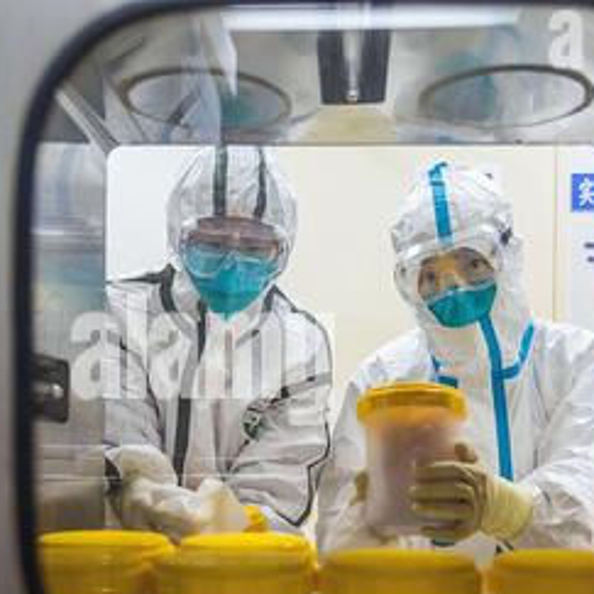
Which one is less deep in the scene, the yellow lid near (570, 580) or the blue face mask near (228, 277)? the yellow lid
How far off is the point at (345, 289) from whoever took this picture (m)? 2.498 m
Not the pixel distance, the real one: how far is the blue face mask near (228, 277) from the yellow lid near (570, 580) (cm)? 92.9 cm
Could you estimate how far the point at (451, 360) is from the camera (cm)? 223.3 cm
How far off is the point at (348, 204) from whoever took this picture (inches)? 96.4 in
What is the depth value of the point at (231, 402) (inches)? 90.2 in
